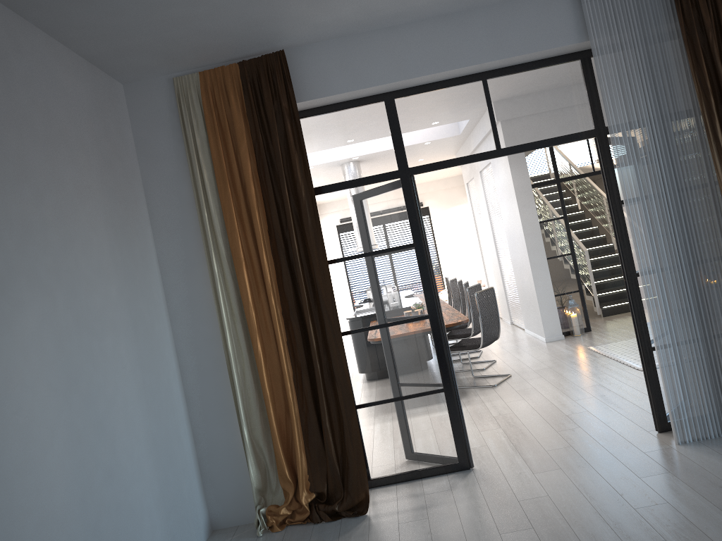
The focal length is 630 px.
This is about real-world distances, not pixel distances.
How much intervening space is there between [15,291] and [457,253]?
14.9m

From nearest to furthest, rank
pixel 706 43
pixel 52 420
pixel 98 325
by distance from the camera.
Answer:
pixel 52 420
pixel 98 325
pixel 706 43

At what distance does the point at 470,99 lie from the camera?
4.38 meters

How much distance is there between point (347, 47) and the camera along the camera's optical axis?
4.19 meters

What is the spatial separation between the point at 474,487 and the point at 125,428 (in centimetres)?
218

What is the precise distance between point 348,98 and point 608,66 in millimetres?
1732

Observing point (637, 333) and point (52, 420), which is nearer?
point (52, 420)

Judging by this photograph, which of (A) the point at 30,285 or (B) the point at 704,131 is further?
(B) the point at 704,131

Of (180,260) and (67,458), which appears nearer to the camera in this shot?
(67,458)

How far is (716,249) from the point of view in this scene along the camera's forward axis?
4045mm

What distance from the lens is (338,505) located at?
13.0 feet

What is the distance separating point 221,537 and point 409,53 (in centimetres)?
341

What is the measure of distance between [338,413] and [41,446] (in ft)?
6.29

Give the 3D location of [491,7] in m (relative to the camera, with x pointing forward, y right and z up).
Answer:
(4.16, 0.87, 1.64)

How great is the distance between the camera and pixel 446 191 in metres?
16.9

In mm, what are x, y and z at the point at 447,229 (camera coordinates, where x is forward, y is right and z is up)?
(16874, 2332, 653)

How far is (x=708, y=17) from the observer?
3.99 m

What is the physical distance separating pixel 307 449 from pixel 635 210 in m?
2.65

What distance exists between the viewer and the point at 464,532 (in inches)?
135

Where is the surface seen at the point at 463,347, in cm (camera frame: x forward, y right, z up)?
(675, 111, -101)

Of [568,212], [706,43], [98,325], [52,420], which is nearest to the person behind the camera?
[52,420]

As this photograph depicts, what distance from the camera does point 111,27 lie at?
133 inches

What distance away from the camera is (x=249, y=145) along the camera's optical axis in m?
4.17
